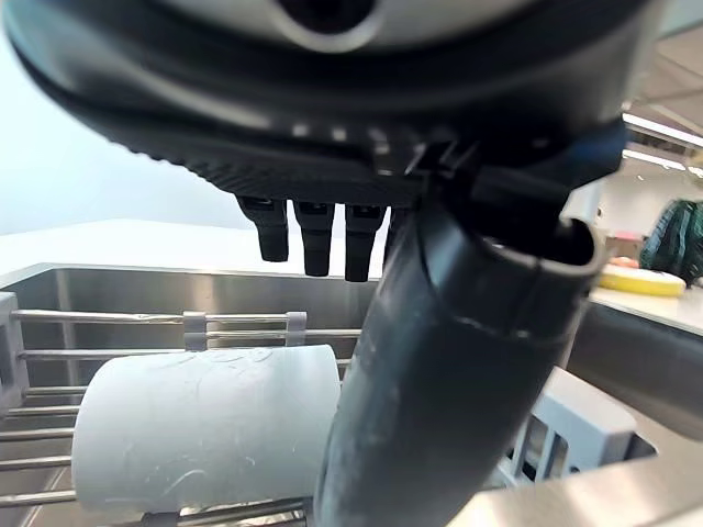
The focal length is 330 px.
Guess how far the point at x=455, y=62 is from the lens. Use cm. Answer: 4.5 cm.
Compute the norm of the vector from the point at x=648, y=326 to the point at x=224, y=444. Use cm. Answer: 51.5 cm.
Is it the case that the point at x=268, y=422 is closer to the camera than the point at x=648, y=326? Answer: Yes.
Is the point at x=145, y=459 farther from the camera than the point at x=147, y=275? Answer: No.
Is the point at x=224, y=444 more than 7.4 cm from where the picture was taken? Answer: Yes.
